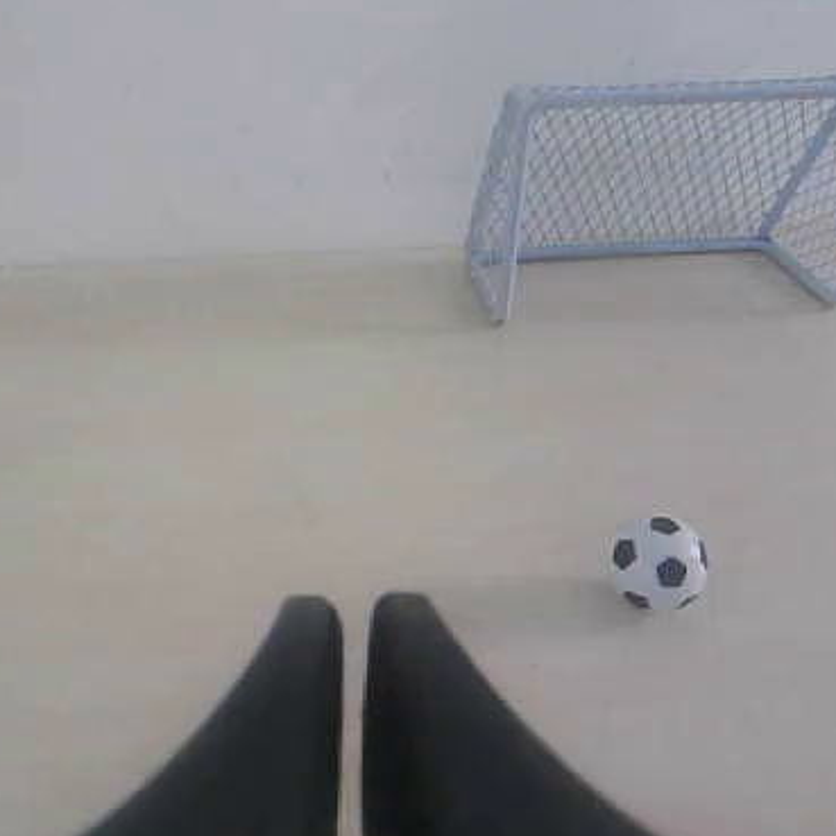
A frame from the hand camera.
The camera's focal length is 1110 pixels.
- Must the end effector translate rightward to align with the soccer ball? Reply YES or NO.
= YES
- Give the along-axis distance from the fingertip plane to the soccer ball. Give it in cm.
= 24.4
